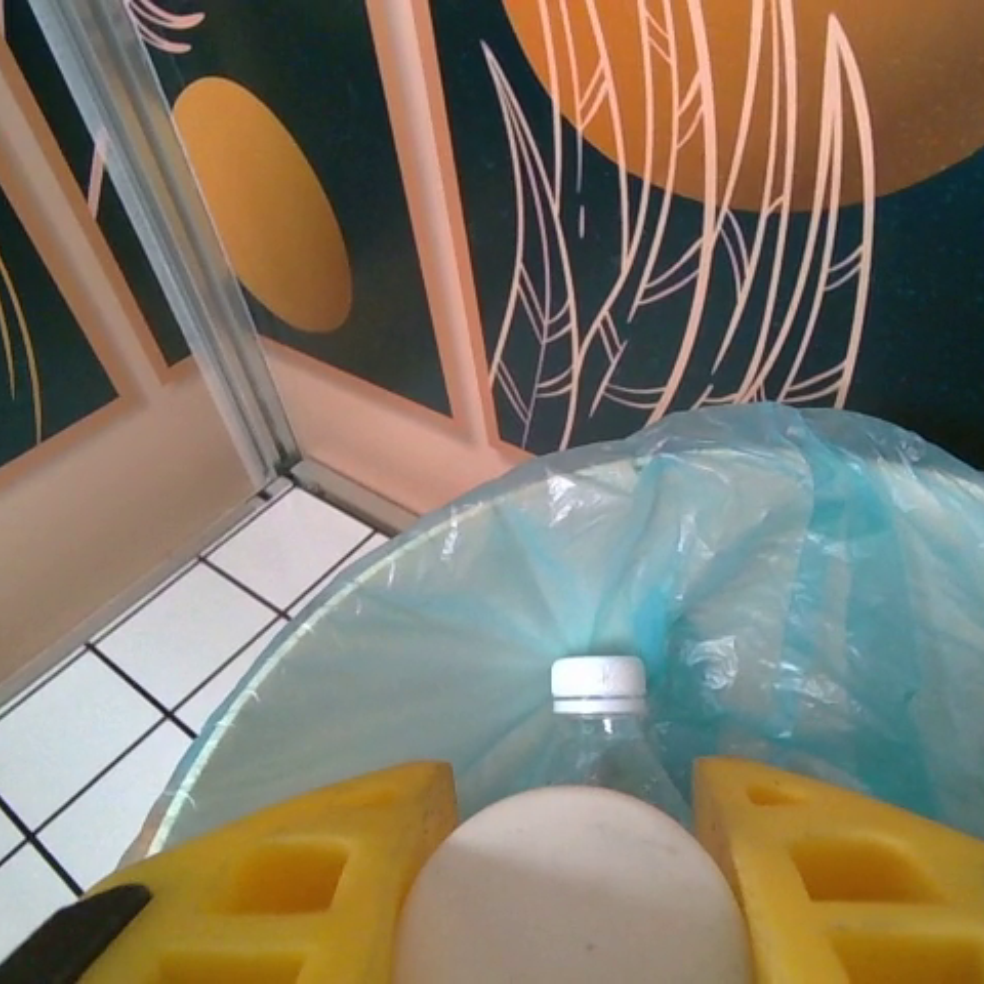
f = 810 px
- Operator check: the white bottle cap located at (589, 685) left or right of TCP?
= right
- how far do I still have to push forward to be even with the white bottle cap located at (589, 685)
I need it in inches.
= 5.7
